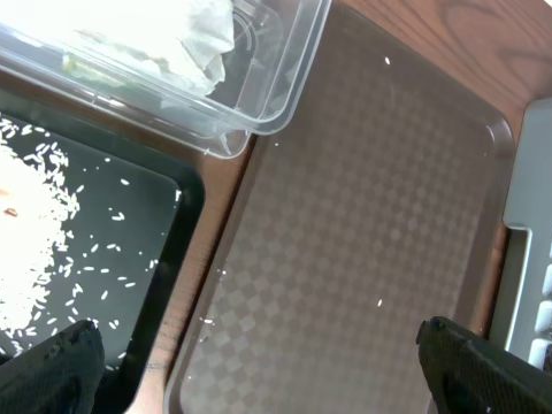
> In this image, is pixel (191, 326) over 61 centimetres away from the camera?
No.
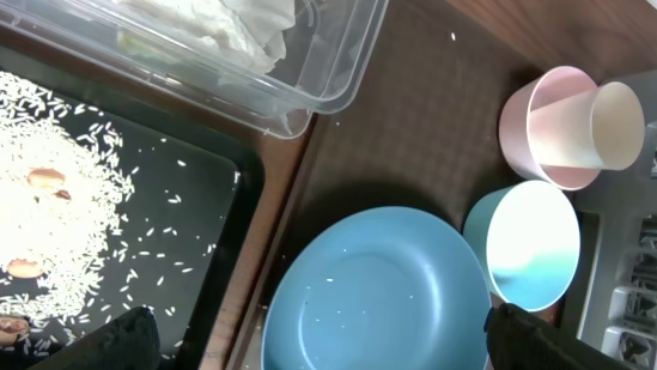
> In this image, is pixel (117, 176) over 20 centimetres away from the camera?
Yes.
